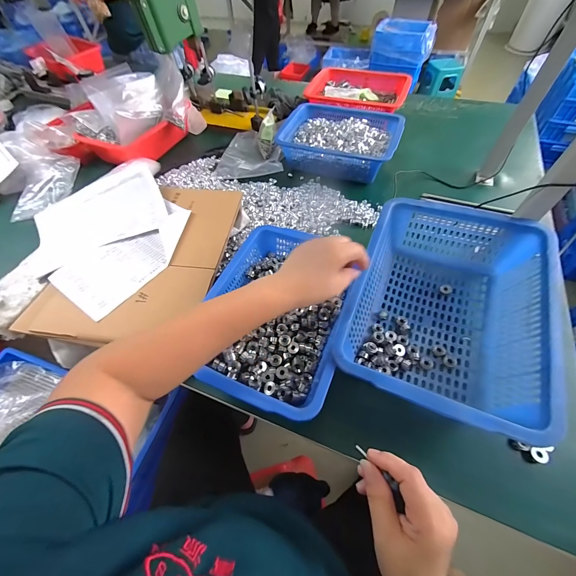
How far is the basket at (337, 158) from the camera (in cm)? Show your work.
Endpoints: (275, 134), (395, 150)
True size ≈ 34.8 cm
Size in the image = √((395 - 275)² + (150 - 134)²) = 121 px
Focal length ≈ 270 px
Distance from the camera = focal length × true size / size in the image = 270 × 34.8 / 121 = 77.7 cm
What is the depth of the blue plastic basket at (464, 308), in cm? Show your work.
Endpoints: (452, 205), (453, 420)
True size ≈ 35.8 cm
Size in the image = √((453 - 452)² + (420 - 205)²) = 215 px
Distance from the camera = focal length × true size / size in the image = 270 × 35.8 / 215 = 45.0 cm
